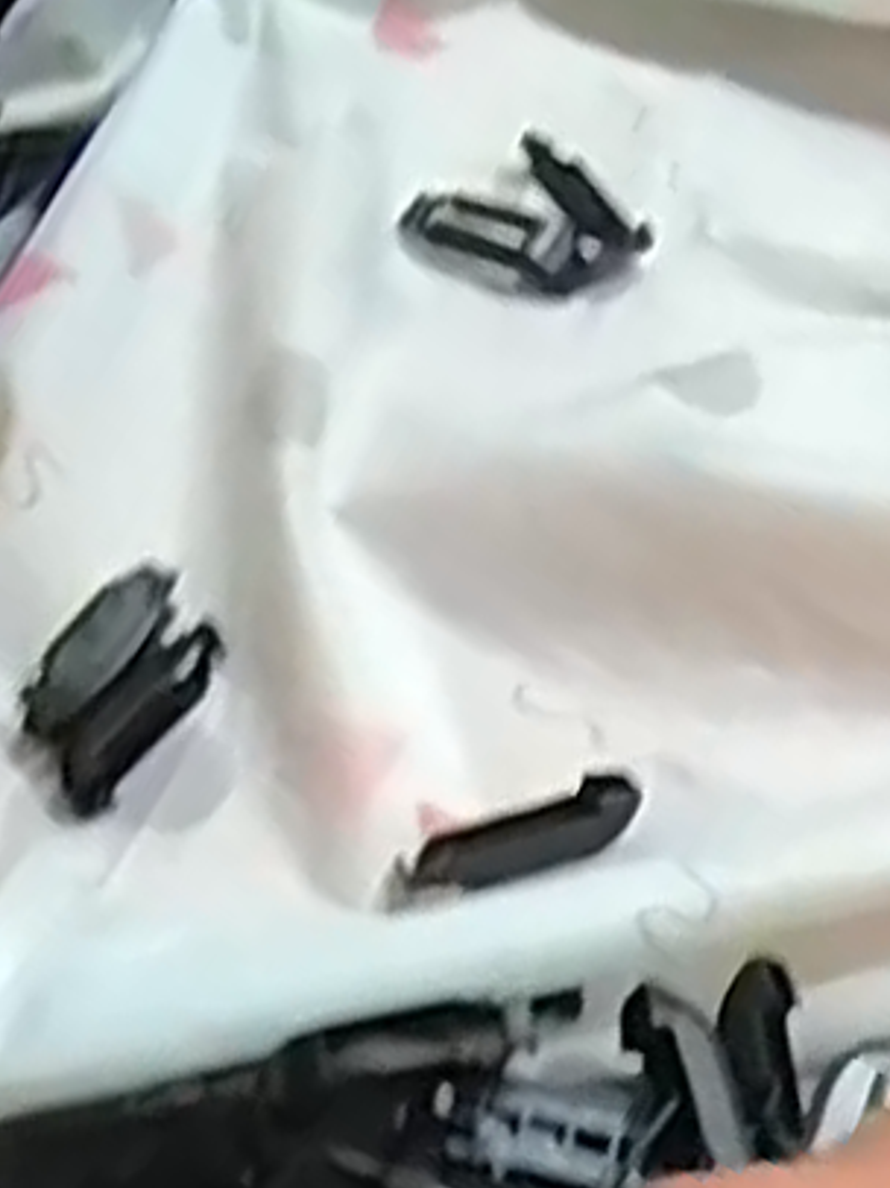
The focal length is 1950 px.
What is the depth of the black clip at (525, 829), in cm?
44.6
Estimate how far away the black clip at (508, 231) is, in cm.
56.3
